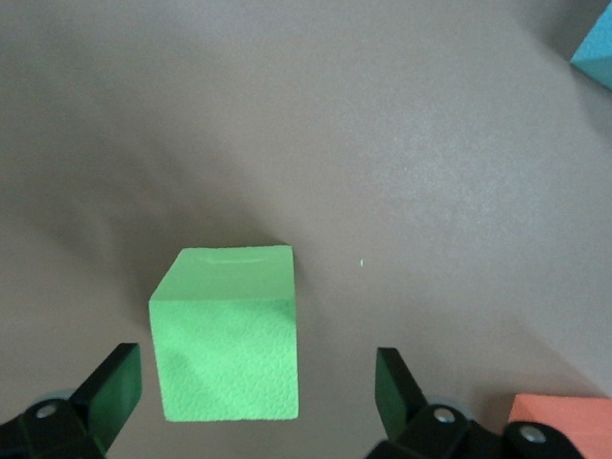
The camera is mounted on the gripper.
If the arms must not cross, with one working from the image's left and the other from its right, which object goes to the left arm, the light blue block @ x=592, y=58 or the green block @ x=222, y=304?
The green block.
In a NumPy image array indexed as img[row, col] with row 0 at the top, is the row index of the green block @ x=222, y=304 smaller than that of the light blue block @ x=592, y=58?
No.
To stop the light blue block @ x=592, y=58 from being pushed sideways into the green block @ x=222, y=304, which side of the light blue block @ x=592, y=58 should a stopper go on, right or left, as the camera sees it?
Left.
